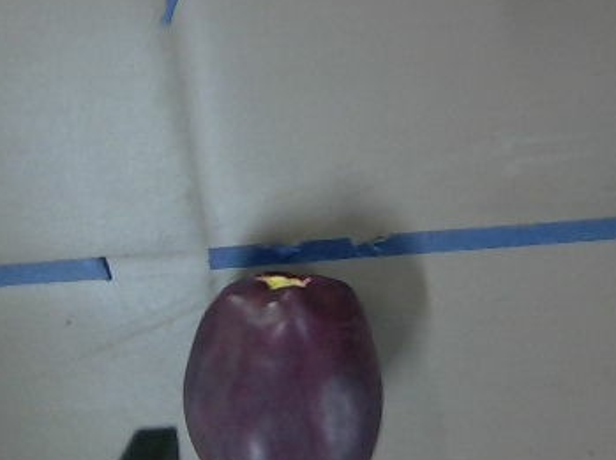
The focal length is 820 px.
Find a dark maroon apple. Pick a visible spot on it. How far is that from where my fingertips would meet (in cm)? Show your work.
Where the fingertips would meet: pixel (424, 441), depth ≈ 16.0 cm
Dark maroon apple: pixel (283, 392), depth ≈ 28.7 cm
Ahead = object depth - fingertip depth = 28.7 - 16.0 = 12.7 cm
Right of the fingertips ≈ -4.0 cm
Down from the fingertips ≈ 2.8 cm
Straight-line distance = sqrt(ahead^2 + right^2 + down^2) = sqrt(12.7^2 + (-4.0)^2 + 2.8^2) = 13.6 cm
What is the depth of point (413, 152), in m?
0.33
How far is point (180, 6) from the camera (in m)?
0.31
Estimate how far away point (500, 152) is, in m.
0.33
